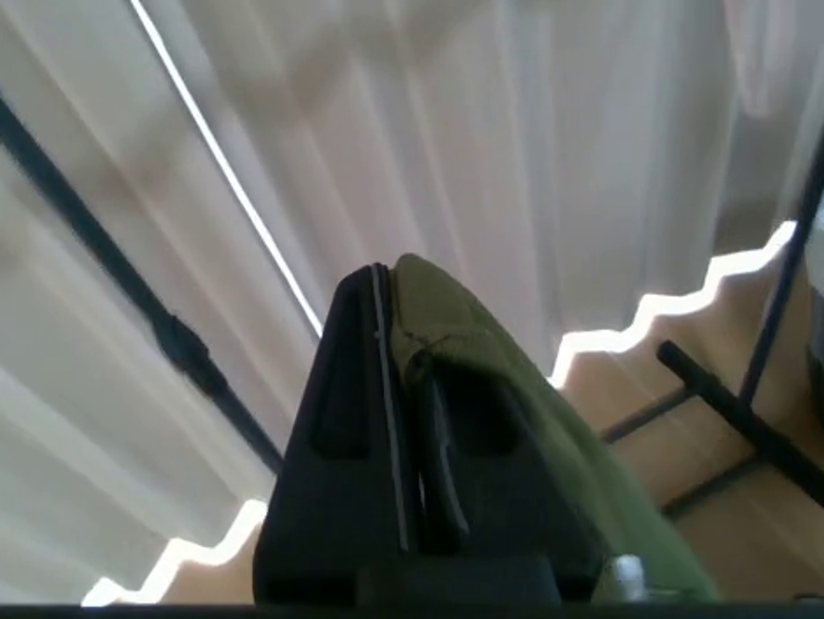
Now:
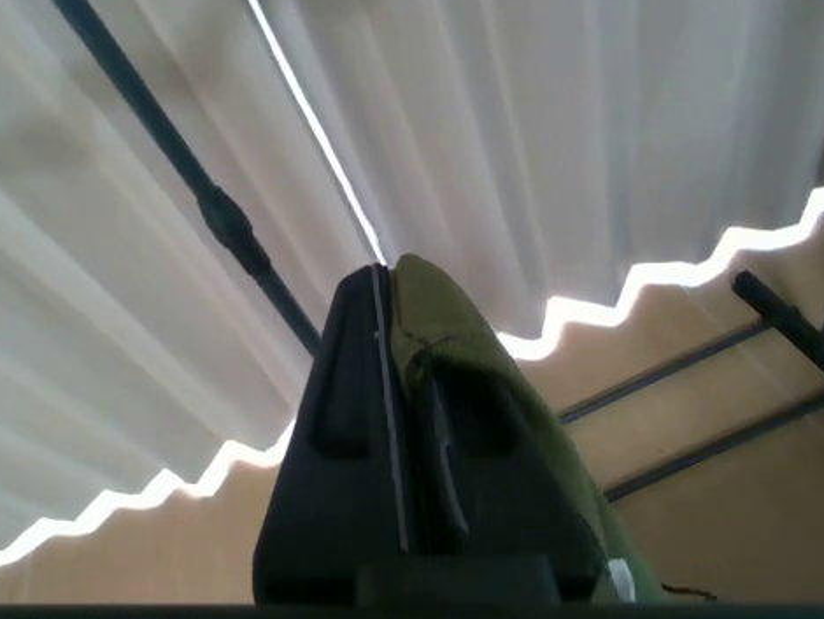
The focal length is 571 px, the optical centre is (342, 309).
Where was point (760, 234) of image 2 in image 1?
[672, 299]
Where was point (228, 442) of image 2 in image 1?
[175, 541]
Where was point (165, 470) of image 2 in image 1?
[104, 580]
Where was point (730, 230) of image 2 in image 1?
[646, 296]
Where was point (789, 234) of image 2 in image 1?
[697, 299]
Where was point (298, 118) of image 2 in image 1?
[243, 221]
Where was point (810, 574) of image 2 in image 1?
out of view
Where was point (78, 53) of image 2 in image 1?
[14, 167]
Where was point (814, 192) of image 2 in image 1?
[713, 259]
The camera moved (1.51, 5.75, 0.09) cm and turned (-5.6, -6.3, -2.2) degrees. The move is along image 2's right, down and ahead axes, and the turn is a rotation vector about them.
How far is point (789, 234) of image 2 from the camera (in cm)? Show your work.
In image 1: (697, 299)
Lens distortion: too large to triangulate
Estimated depth: about 114.8 cm
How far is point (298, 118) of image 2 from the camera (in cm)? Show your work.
In image 1: (243, 221)
Lens distortion: small
With the camera's turn undone = (243, 221) rotated by (5.6, 6.3, 2.2) degrees = (310, 162)
Shift in y = 162 - 118 = 44 px
Pixels from centre = 162 - 309 = -147 px
Depth = (focal length * move down - pixels from centre * move ahead) / shift = (571 * 5.75 - (-147) * 0.09) / 44 = (3283.25 - (-13.23)) / 44 = 3296.48 / 44 = 74.9 cm
